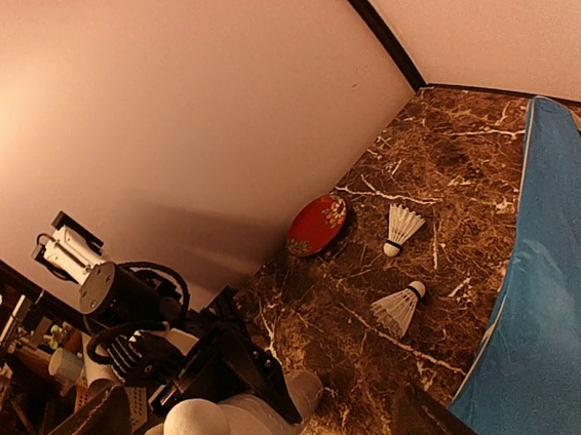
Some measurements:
sideways move needed to align with the small white feathered shuttlecock located at 393,310?
A. right: 174 mm
B. left: 174 mm
A.
Forward distance along the approach axis, fingertips to the small white feathered shuttlecock located at 393,310?
A. 138 mm
B. 282 mm
B.
